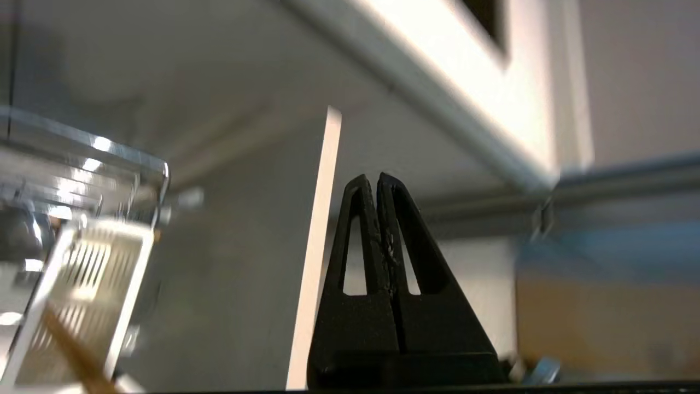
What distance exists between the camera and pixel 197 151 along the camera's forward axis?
60.9 cm

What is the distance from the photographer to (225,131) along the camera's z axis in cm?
53.8

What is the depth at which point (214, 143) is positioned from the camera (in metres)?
0.574
